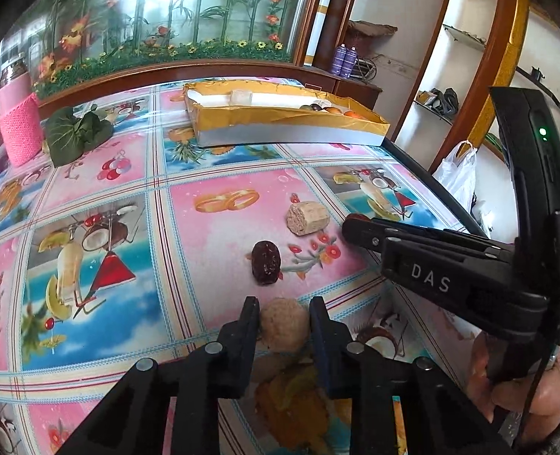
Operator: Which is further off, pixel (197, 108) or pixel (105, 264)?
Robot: pixel (197, 108)
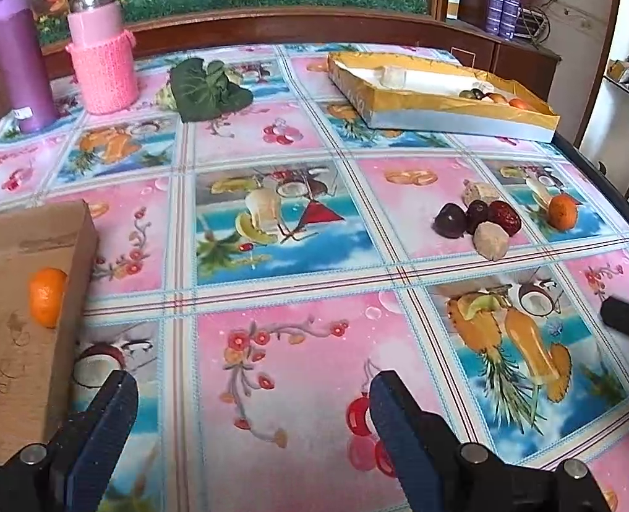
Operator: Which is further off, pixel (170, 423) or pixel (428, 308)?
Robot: pixel (428, 308)
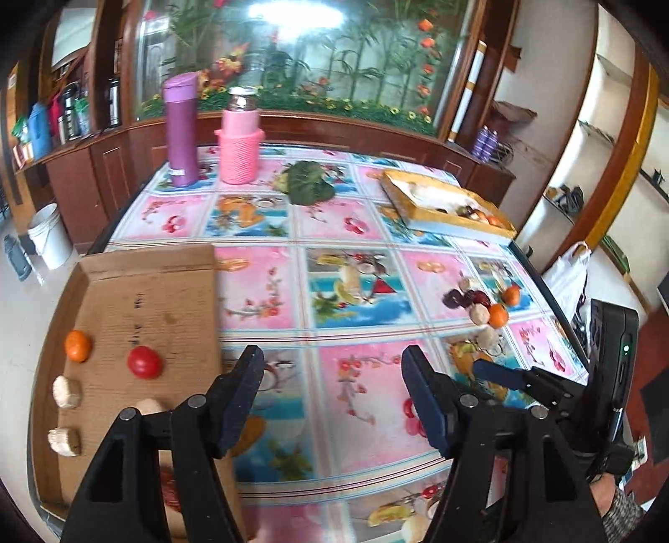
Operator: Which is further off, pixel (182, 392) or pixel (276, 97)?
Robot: pixel (276, 97)
